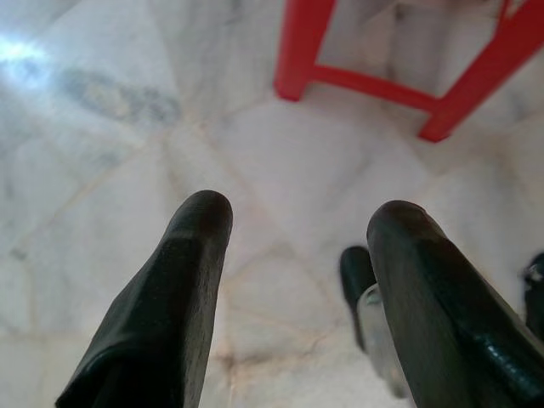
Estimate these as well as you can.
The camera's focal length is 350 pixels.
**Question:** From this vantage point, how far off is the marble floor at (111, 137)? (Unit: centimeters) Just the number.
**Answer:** 67.5

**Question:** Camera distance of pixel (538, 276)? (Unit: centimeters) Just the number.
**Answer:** 61.9

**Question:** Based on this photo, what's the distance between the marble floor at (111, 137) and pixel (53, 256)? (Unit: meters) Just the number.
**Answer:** 0.257

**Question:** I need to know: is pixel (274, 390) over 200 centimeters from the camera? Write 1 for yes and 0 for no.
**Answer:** 0

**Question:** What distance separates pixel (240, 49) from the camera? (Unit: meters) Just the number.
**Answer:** 0.676

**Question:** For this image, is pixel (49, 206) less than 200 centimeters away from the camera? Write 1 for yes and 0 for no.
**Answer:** 1

